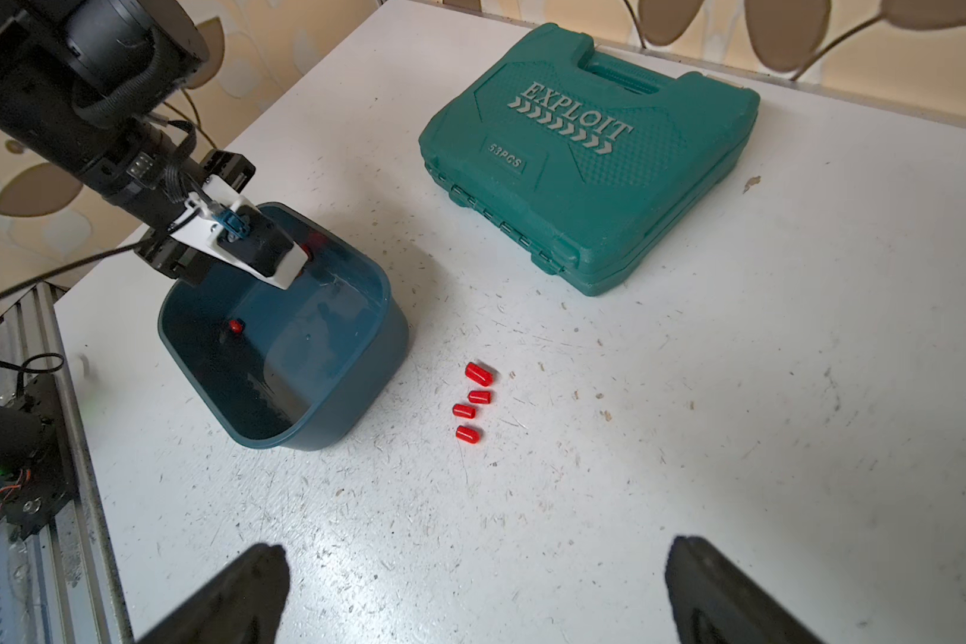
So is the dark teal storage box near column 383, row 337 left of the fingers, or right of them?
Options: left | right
left
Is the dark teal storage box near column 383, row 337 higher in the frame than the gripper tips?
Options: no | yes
yes
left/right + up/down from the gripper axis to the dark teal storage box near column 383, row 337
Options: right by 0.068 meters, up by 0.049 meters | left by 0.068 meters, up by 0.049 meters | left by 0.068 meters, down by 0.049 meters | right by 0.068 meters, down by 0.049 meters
left by 0.068 meters, down by 0.049 meters
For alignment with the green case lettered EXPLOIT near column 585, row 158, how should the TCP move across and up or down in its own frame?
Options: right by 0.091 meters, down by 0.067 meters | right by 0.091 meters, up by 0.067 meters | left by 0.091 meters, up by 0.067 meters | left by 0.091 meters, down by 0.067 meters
right by 0.091 meters, up by 0.067 meters
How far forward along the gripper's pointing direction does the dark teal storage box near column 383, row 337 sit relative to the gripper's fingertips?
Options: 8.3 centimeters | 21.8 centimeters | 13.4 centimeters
21.8 centimeters
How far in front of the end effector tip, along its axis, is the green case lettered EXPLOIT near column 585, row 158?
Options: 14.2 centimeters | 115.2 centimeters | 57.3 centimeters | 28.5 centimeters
28.5 centimeters
